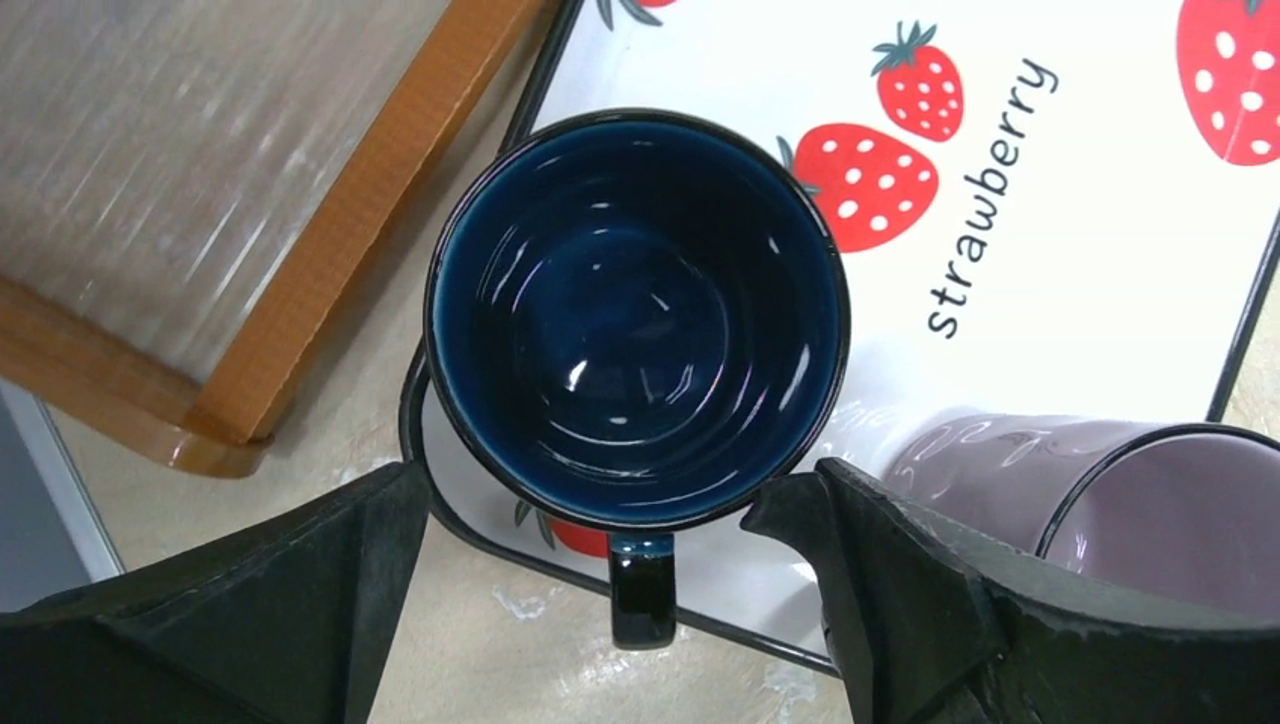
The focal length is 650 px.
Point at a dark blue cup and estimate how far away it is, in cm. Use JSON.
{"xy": [637, 294], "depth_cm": 16.5}
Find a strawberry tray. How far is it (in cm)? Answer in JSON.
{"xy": [1028, 144], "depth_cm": 23.5}
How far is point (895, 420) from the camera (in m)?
0.229
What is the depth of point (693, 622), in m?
0.208
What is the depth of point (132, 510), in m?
0.204
